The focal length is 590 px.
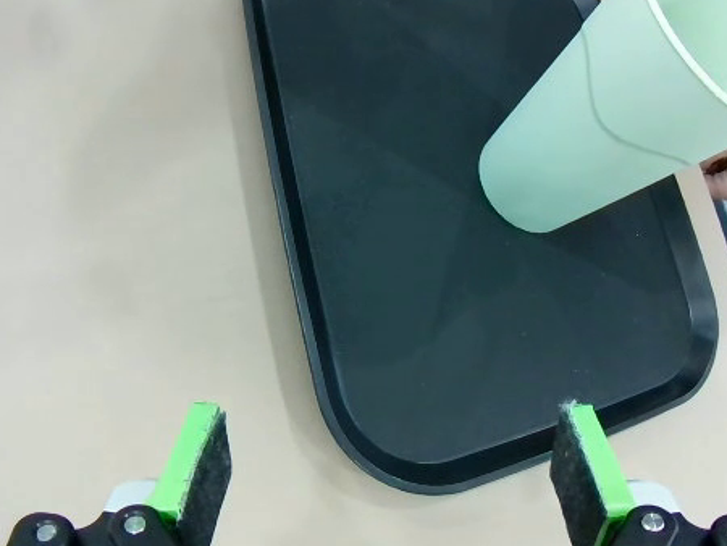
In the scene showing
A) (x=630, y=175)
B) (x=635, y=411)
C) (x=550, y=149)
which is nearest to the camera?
(x=630, y=175)

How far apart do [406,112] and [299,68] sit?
0.07 m

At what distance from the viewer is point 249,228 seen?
28.1 centimetres

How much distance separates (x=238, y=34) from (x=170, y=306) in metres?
0.16

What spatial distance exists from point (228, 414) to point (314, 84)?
179 millimetres

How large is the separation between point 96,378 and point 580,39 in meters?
0.26

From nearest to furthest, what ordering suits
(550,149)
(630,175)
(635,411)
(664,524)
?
1. (664,524)
2. (630,175)
3. (550,149)
4. (635,411)

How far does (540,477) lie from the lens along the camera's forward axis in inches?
11.31

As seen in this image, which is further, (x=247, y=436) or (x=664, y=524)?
(x=247, y=436)

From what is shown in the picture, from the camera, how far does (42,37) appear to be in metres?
0.28

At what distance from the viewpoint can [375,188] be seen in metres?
0.30

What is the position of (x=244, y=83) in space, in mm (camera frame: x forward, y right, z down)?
(301, -65, -103)

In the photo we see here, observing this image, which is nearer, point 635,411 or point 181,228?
point 181,228

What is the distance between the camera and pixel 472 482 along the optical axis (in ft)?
0.86

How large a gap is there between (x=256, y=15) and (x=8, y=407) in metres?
0.24

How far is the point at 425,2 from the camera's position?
0.35 metres

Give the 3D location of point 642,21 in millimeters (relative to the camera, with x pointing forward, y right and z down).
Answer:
(177, 98, -89)

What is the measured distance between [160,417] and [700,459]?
319 millimetres

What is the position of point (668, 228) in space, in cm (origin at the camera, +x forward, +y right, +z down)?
(35.4, 20.4, -2.9)

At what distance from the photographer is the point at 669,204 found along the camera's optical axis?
35.6 centimetres

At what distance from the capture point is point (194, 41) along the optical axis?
0.983ft

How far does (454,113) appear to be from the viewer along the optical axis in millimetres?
330

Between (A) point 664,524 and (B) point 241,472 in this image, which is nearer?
(A) point 664,524
